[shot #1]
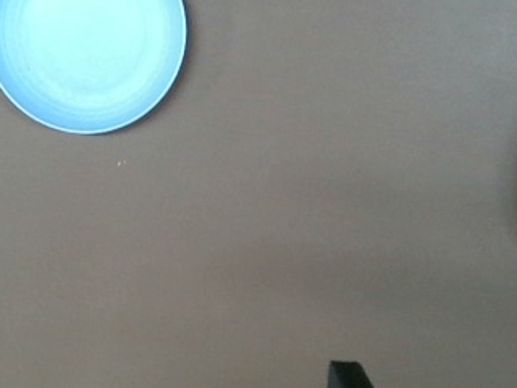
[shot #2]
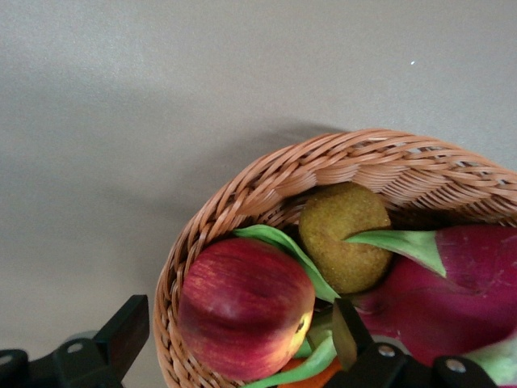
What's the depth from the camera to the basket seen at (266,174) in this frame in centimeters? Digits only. 16
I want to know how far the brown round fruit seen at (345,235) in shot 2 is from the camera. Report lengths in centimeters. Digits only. 18
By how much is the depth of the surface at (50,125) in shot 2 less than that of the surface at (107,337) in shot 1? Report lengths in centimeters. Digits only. 46
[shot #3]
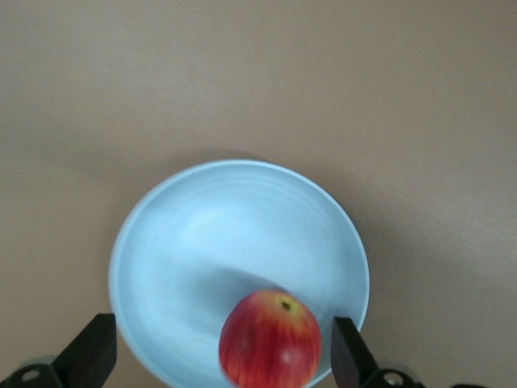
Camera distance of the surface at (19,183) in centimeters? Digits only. 30
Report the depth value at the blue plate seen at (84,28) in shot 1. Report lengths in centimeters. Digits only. 59
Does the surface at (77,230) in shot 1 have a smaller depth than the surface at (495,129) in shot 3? No
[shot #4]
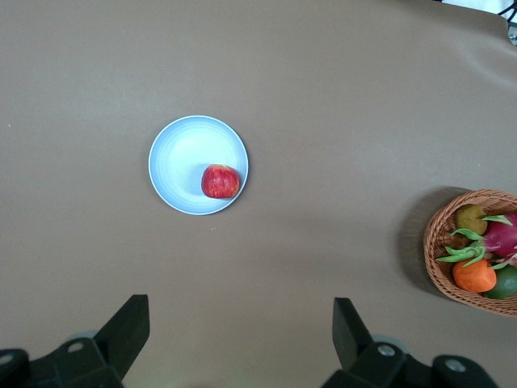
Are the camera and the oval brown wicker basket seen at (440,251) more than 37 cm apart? Yes
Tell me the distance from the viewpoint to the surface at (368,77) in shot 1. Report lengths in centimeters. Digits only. 64
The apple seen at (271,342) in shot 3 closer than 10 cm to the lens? No
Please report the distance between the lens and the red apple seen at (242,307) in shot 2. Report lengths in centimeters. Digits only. 14
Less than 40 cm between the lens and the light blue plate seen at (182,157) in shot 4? No
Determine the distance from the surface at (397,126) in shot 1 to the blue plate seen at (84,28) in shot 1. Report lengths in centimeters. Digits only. 33
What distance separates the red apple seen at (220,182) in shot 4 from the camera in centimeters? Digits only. 59
